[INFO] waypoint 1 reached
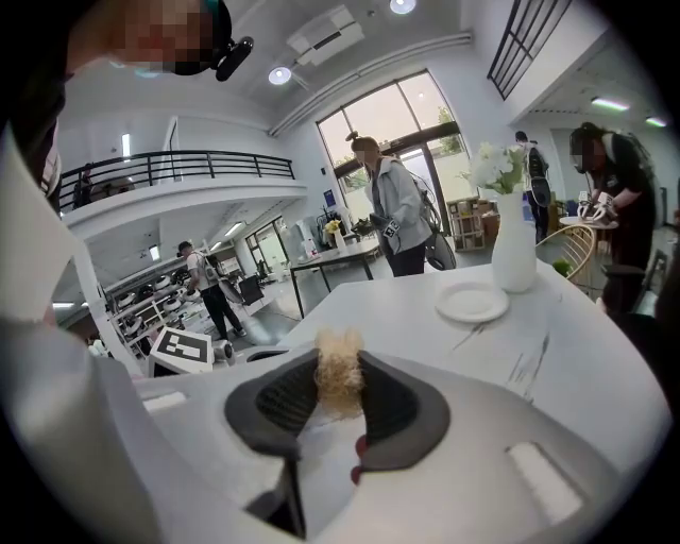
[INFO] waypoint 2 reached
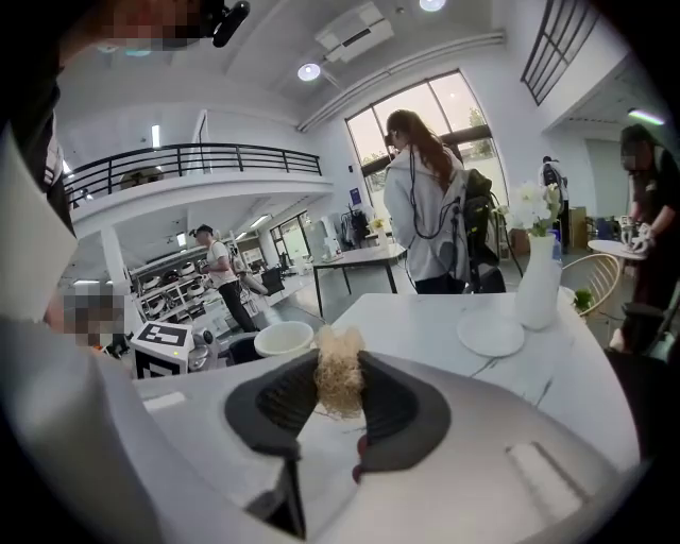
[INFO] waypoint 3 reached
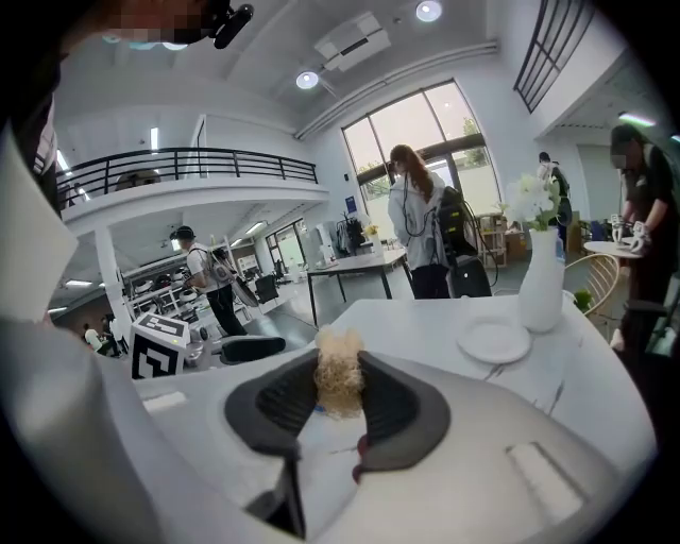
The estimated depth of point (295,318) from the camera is 8.7 ft.
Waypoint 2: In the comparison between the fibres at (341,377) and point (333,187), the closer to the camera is the fibres at (341,377).
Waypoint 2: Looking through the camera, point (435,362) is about 0.9 ft away.
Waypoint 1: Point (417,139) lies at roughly 10.0 ft from the camera.
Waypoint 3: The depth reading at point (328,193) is 15.3 ft.
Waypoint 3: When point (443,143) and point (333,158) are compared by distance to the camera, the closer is point (443,143).
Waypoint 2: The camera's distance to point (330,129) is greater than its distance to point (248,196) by 3.3 ft.
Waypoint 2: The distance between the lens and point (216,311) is 8.9 ft.
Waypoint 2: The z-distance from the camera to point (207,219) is 10.9 ft.
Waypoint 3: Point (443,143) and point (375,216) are 8.7 ft apart.
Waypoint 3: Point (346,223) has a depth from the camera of 14.4 ft.
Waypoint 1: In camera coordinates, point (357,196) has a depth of 14.3 ft.
